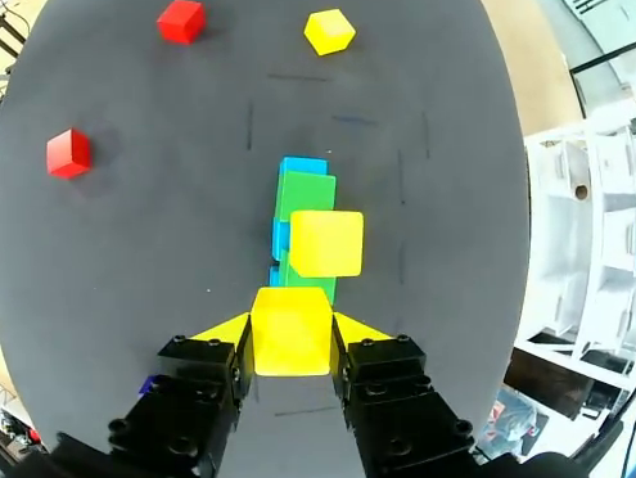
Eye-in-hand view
the spot at pixel (204, 386) range from camera: 65 millimeters
est. distance the spot at pixel (207, 311) to the yellow cube at (291, 346): 123 millimeters
the yellow cube at (291, 346) camera depth: 100 millimeters
the spot at pixel (177, 345) vs the spot at pixel (296, 68) nearer camera: the spot at pixel (177, 345)
the spot at pixel (487, 202) z distance from camera: 253 millimeters
distance camera to the spot at pixel (207, 311): 196 millimeters
